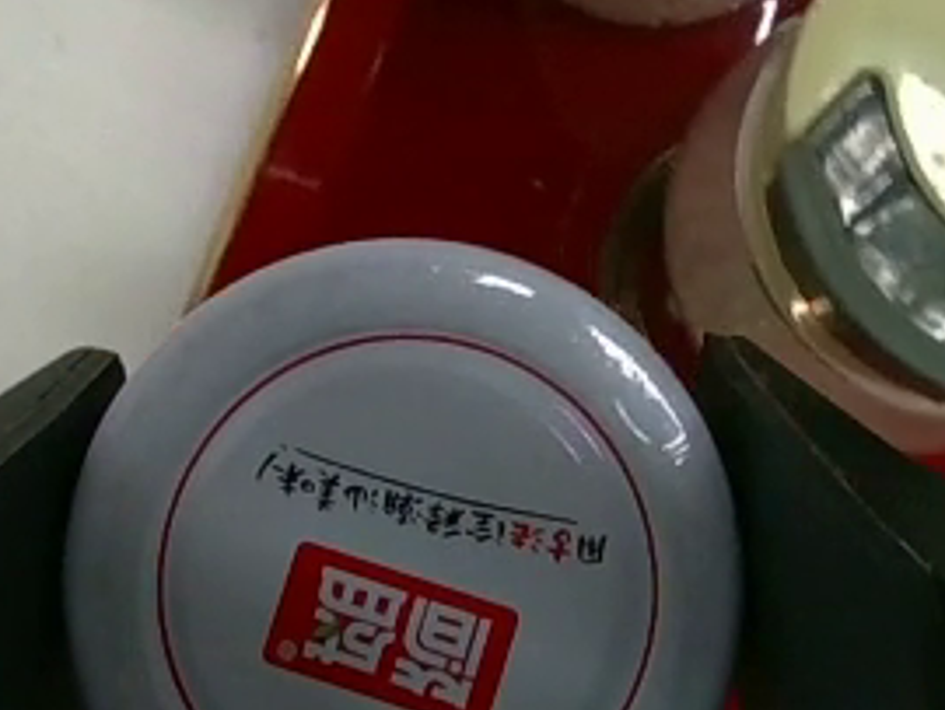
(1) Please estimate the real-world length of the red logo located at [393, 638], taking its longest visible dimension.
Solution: 1.8 cm
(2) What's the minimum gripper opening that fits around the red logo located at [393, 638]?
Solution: 1.0 cm
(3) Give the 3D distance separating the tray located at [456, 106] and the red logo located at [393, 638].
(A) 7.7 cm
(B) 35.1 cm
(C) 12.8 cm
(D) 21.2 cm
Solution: C
